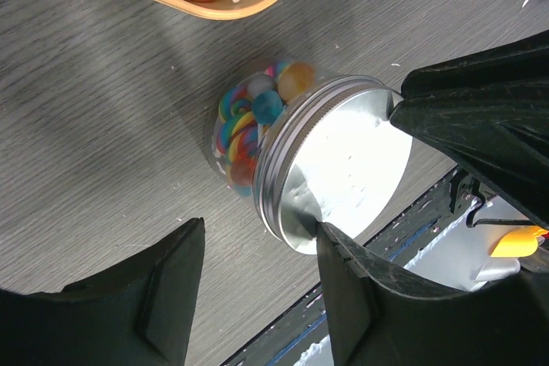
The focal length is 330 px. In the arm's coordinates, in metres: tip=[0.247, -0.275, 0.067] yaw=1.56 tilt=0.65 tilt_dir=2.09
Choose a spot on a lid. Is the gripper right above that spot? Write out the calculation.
Lid: at (335, 152)
Spot straight below the gripper: (259, 224)
Error right in the picture ≈ 0.027 m
Error up in the picture ≈ 0.036 m
Picture right, in the arm's axes = (cos(yaw), sin(yaw)) = (cos(1.56), sin(1.56)) = (0.011, 1.000)
Picture up, in the arm's axes = (-sin(yaw), cos(yaw)) = (-1.000, 0.011)
Move = error right * picture right + error up * picture up = 0.027 * (0.011, 1.000) + 0.036 * (-1.000, 0.011) = (-0.036, 0.027) m
Target = tip + move = (0.247, -0.275) + (-0.036, 0.027) = (0.211, -0.248) m
Distance to move = sqrt((-0.036)^2 + 0.027^2) = 0.045 m
Lined up (within 0.02 m)? 0.045 >= 0.02, so no
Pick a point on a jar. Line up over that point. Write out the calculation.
Jar: at (308, 152)
Spot straight below the gripper: (259, 224)
Error right in the picture ≈ 0.013 m
Error up in the picture ≈ 0.040 m
Picture right, in the arm's axes = (cos(yaw), sin(yaw)) = (cos(1.56), sin(1.56)) = (0.011, 1.000)
Picture up, in the arm's axes = (-sin(yaw), cos(yaw)) = (-1.000, 0.011)
Move = error right * picture right + error up * picture up = 0.013 * (0.011, 1.000) + 0.040 * (-1.000, 0.011) = (-0.040, 0.013) m
Target = tip + move = (0.247, -0.275) + (-0.040, 0.013) = (0.207, -0.262) m
Distance to move = sqrt((-0.040)^2 + 0.013^2) = 0.042 m
Lined up already (within 0.02 m)? 0.042 >= 0.02, so no
